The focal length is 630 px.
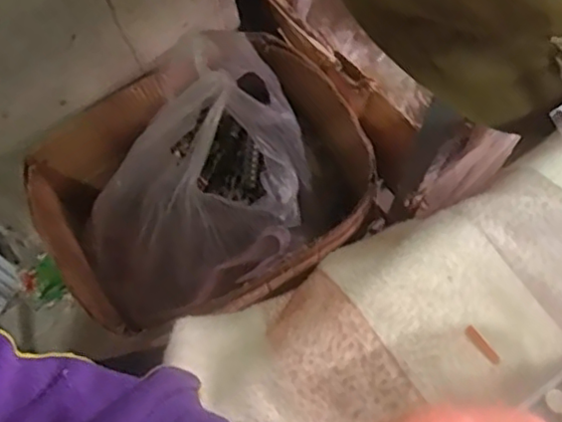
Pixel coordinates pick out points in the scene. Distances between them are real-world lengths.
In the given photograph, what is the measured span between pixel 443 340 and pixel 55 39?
0.603m

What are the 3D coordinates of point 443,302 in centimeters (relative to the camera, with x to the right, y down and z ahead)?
(8.4, 4.7, 32.4)

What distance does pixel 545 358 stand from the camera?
30.9 centimetres

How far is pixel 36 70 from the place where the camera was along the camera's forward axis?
0.759 m

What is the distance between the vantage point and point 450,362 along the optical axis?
0.312 meters

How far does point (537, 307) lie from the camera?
31.8cm

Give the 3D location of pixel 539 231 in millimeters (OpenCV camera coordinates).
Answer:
(137, 11, 329)

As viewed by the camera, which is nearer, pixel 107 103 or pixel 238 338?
pixel 238 338

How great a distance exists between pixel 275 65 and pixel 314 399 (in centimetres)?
64.4

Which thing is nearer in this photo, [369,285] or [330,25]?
[369,285]

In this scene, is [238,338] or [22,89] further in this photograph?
[22,89]

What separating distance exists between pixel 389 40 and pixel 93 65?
18.00 inches

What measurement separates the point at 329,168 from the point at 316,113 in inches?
3.98

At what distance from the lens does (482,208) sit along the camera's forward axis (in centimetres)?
33.6

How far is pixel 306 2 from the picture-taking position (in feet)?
3.210

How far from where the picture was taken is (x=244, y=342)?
372 mm

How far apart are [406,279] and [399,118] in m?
0.587

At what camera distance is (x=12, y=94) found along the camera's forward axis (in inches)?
29.99

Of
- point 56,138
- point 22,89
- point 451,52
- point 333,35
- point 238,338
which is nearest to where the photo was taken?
point 238,338

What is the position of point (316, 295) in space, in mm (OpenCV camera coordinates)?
(20, 47, 354)

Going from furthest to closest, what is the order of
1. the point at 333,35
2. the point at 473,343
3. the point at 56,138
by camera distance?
the point at 333,35 > the point at 56,138 > the point at 473,343

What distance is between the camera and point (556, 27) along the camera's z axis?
342mm

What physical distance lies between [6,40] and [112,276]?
0.331 m
